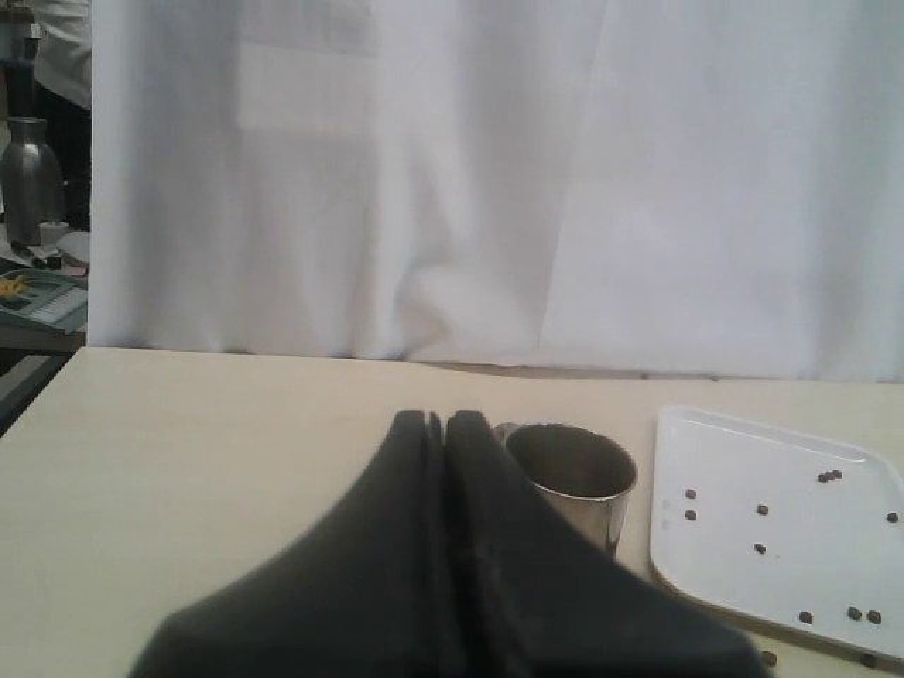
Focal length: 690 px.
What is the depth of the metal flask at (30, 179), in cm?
93.3
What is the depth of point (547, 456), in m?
0.456
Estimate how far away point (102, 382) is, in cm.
61.5
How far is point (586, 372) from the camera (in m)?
0.726
